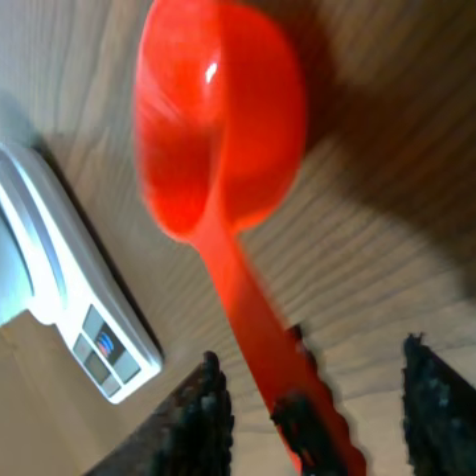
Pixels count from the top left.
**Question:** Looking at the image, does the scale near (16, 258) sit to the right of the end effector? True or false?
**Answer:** False.

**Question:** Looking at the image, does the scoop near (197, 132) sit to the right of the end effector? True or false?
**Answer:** False.

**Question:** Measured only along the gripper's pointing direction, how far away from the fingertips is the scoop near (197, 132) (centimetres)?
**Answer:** About 5.0cm, forward only.

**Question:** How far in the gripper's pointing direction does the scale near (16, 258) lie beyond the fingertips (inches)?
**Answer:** That'd be 7.4in.

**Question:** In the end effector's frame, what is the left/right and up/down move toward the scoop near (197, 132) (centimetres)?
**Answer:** It's 3.0cm left and 4.7cm up in the gripper's frame.

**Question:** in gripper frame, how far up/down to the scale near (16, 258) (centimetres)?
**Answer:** The up/down offset of the scale near (16, 258) from the tool axis, in the tool frame, is 6.5cm down.

